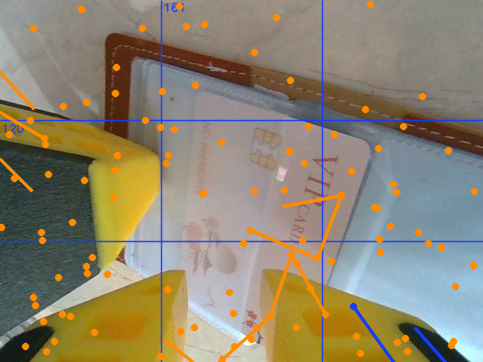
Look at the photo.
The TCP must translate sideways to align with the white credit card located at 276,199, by 17 mm to the right.
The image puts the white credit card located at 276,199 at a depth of 111 mm.
